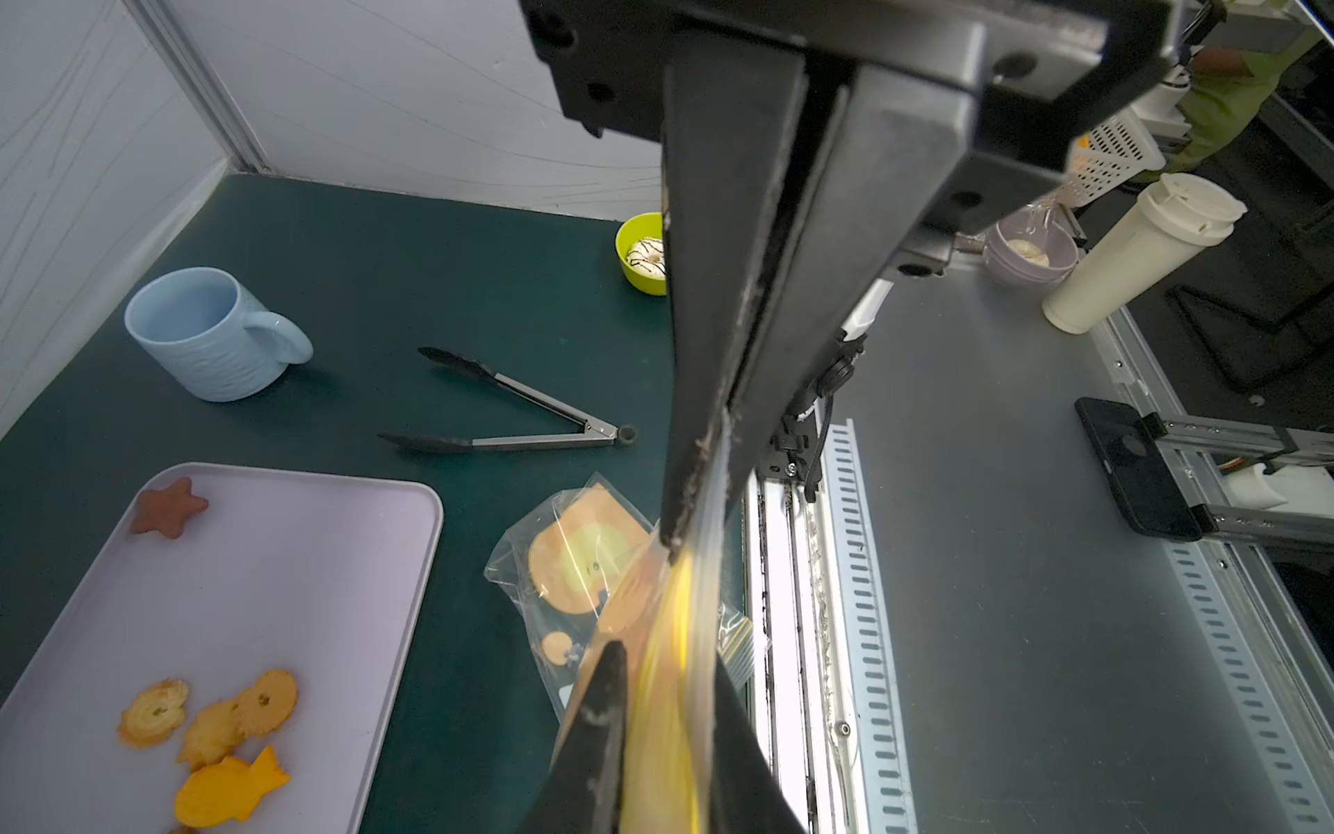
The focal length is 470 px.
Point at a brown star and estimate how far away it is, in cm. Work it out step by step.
Position in the image: (167, 507)
Endpoints: (144, 489), (184, 529)
Span in pixels = √((184 − 144)² + (529 − 489)²) = 57 px
True span ≈ 5.0 cm
Depth = focal length × true span ÷ span in pixels = 470 × 5.0 ÷ 57 = 41.2 cm
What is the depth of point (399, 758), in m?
0.354
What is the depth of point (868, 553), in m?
0.469
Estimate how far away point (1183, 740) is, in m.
0.416
